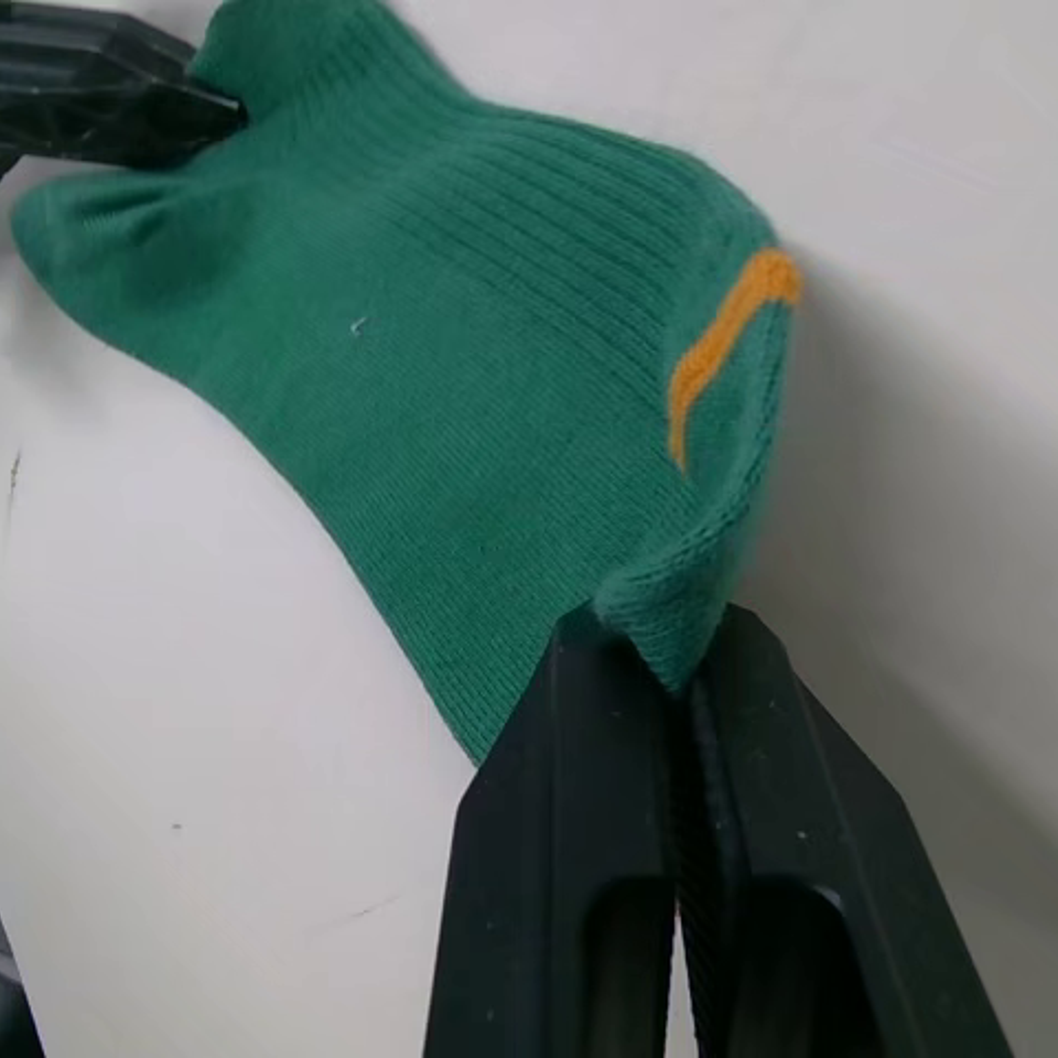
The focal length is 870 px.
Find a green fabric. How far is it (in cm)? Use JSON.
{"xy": [435, 292], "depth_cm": 13.8}
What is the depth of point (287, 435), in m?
0.156
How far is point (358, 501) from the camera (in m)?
0.136
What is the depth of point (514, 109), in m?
0.146
